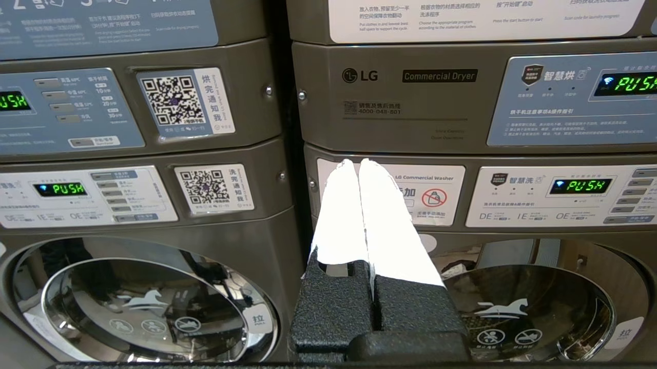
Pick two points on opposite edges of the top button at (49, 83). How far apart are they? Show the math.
Real size ≈ 2.9 cm
Edge pixels: (35, 83), (60, 83)
Size in pixels = 60 − 35 = 25 px
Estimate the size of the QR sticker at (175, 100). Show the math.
Real size ≈ 6.3 cm
Edge pixels: (150, 103), (199, 98)
Size in pixels = √((199 − 150)² + (103 − 98)²) = 49 px
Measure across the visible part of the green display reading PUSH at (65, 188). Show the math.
Real size ≈ 7.2 cm
Edge pixels: (37, 190), (85, 188)
Size in pixels = √((85 − 37)² + (190 − 188)²) = 48 px
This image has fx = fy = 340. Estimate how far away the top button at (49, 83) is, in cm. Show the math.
Depth = focal length × real size ÷ size in pixels = 340 × 2.9 ÷ 25 = 39.4 cm
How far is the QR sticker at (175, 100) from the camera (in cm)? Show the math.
Depth = focal length × real size ÷ size in pixels = 340 × 6.3 ÷ 49 = 43.7 cm
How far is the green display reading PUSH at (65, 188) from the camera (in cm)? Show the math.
Depth = focal length × real size ÷ size in pixels = 340 × 7.2 ÷ 48 = 51.0 cm
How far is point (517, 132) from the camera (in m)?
0.399
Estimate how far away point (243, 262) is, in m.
0.612
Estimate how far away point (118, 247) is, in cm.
58.2
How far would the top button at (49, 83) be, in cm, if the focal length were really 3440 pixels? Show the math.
Depth = focal length × real size ÷ size in pixels = 3440 × 2.9 ÷ 25 = 399.0 cm
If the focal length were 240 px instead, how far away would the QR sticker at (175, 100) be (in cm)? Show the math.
Depth = focal length × real size ÷ size in pixels = 240 × 6.3 ÷ 49 = 30.9 cm
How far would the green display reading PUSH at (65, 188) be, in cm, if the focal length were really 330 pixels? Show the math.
Depth = focal length × real size ÷ size in pixels = 330 × 7.2 ÷ 48 = 49.5 cm
